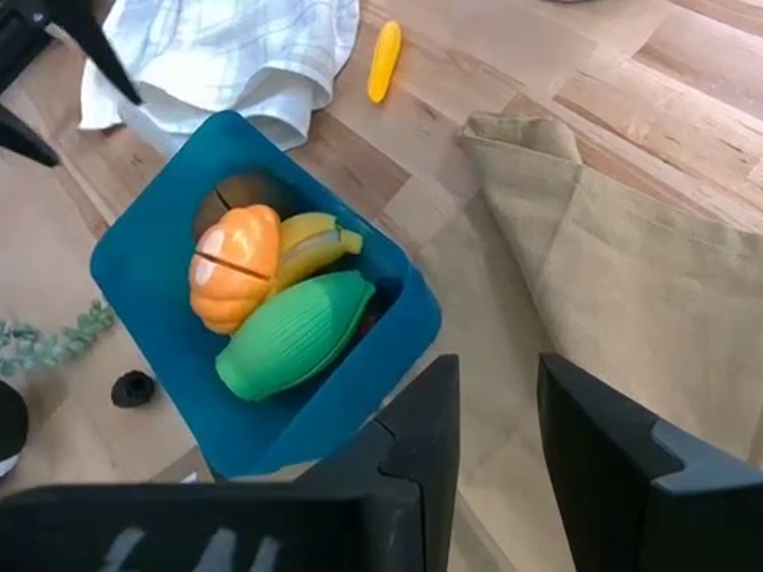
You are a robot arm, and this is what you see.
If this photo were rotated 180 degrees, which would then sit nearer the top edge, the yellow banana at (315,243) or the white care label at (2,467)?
the white care label
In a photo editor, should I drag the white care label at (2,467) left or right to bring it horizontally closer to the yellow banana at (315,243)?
right
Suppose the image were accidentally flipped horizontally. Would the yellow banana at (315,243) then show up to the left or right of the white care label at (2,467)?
left
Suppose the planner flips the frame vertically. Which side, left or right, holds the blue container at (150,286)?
left
